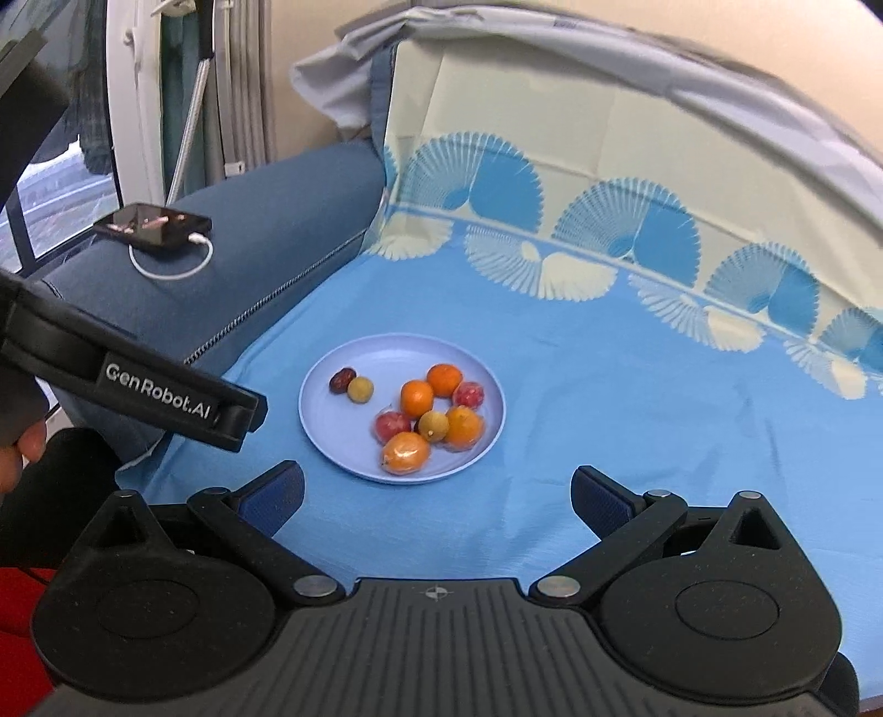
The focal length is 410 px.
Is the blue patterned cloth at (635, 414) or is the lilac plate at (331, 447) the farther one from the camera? blue patterned cloth
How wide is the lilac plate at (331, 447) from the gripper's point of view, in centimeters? 19.6
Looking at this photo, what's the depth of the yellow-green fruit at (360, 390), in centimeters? 40.0
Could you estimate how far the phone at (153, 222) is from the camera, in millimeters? 347
